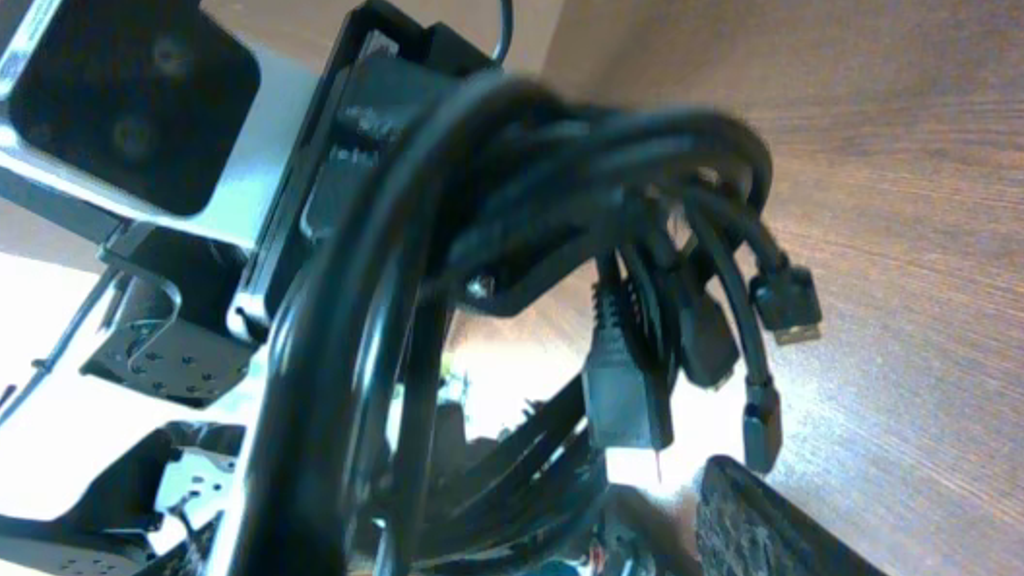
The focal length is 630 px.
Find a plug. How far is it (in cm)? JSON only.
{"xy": [784, 288], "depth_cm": 15.6}
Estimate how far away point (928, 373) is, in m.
0.348
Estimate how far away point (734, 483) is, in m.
0.080
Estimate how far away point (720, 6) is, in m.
0.623
